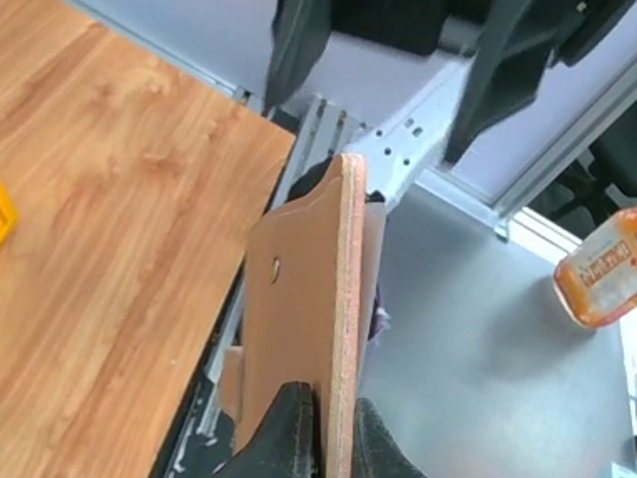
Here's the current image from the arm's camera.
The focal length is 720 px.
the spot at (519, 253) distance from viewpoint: 95.5 cm.
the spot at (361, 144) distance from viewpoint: 61.8 cm.
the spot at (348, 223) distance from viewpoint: 12.6 cm.
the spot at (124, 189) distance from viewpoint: 69.8 cm.
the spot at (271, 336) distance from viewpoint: 16.7 cm.
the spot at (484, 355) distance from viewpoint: 79.9 cm.
